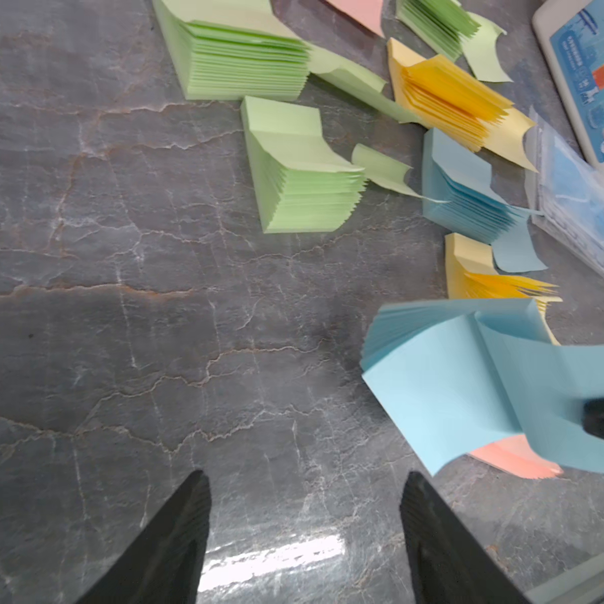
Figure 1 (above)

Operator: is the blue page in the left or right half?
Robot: Right.
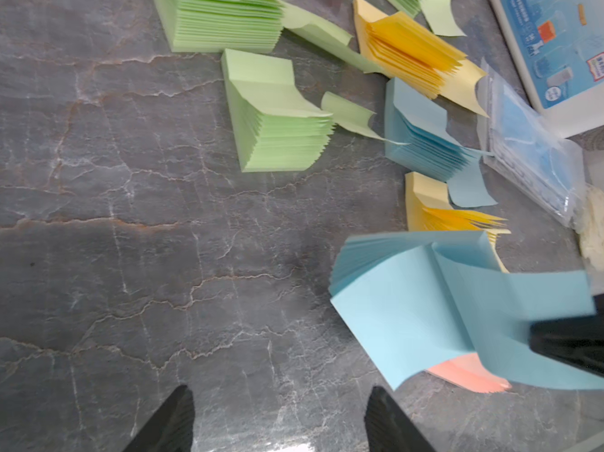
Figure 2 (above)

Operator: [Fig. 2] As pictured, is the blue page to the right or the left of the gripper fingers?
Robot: Right.
